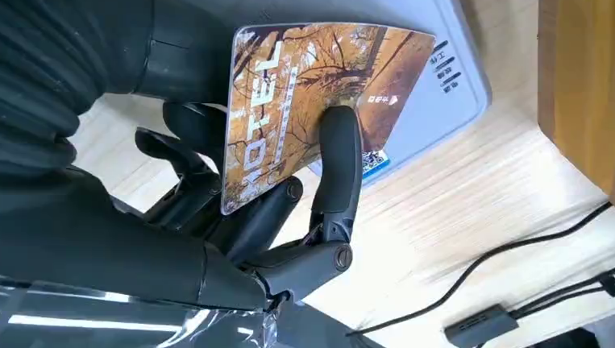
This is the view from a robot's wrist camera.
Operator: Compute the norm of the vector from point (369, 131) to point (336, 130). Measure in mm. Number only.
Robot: 29
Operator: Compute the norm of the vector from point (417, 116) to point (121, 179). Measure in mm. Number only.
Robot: 149
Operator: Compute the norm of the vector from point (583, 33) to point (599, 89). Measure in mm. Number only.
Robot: 23
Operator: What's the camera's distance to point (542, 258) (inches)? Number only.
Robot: 12.8
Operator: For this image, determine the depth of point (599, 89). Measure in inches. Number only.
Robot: 5.3
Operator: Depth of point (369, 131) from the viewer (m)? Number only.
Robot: 0.145
